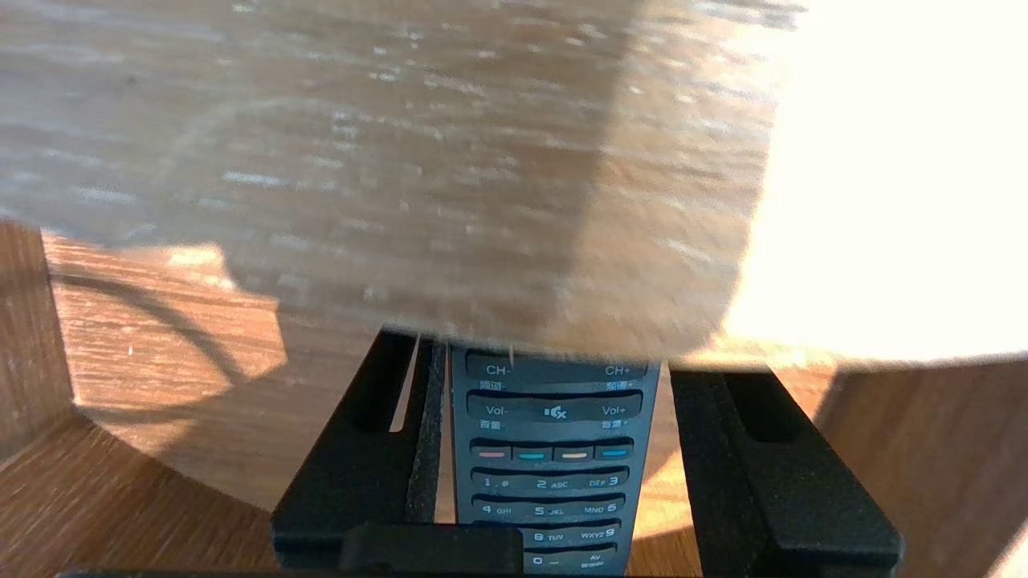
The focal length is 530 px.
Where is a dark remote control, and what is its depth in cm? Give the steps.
Location: (580, 470)
Edges: (455, 457), (642, 472)
Apparent span = √((642 - 455)² + (472 - 457)²) = 188 px
Physical span ≈ 4.7 cm
Distance from the camera = focal length · physical span / apparent span = 530 · 4.7 / 188 = 13.2 cm
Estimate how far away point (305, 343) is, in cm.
16.6
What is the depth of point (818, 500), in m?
0.074
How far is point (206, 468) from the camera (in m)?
0.183
